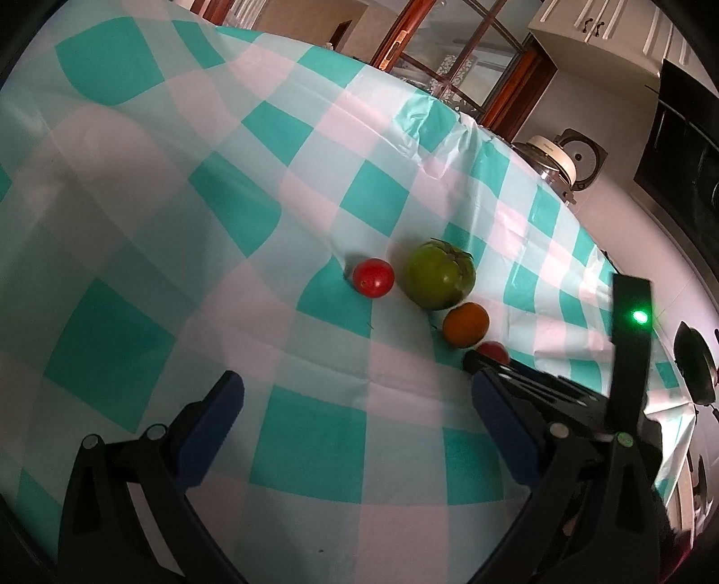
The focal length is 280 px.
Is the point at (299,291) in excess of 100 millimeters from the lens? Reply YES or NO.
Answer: YES
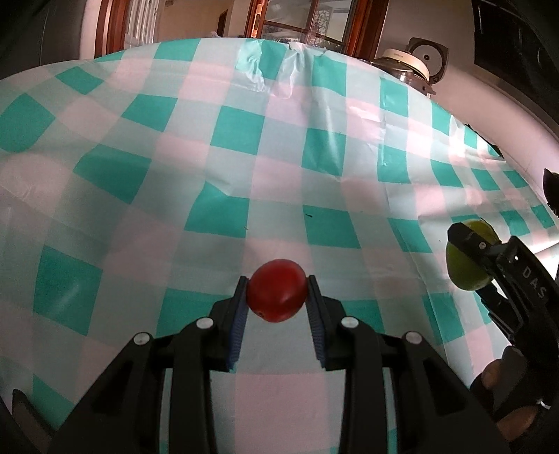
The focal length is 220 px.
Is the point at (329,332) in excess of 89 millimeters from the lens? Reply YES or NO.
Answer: NO
